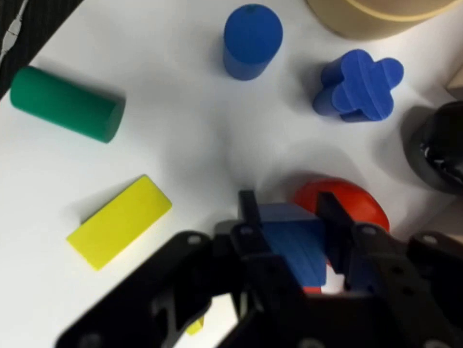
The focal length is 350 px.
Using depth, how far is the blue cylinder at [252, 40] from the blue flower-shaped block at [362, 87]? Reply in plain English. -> My estimate is 0.070 m.
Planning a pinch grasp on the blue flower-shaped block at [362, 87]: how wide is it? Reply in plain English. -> Around 0.047 m, I'd say.
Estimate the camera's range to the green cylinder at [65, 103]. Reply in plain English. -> Roughly 0.218 m.
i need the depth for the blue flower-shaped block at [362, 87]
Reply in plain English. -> Roughly 0.199 m.
